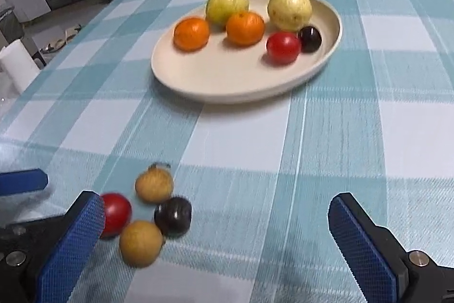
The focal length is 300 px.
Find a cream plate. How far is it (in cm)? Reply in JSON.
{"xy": [203, 79], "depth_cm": 29.1}
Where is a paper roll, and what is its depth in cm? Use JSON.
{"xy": [16, 69], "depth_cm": 56.5}
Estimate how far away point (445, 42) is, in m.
0.238
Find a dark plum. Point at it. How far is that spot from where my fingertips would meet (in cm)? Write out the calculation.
Where the fingertips would meet: pixel (219, 199), depth ≈ 12.9 cm
Dark plum: pixel (173, 216), depth ≈ 17.7 cm
Forward = object depth - fingertip depth = 17.7 - 12.9 = 4.8 cm
Right of the fingertips ≈ -2.8 cm
Down from the fingertips ≈ 2.5 cm
Distance = sqrt(forward^2 + right^2 + down^2) = sqrt(4.8^2 + (-2.8)^2 + 2.5^2) = 6.1 cm
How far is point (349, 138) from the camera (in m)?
0.203
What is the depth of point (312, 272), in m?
0.146
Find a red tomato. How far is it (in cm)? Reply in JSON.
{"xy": [116, 213], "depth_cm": 18.1}
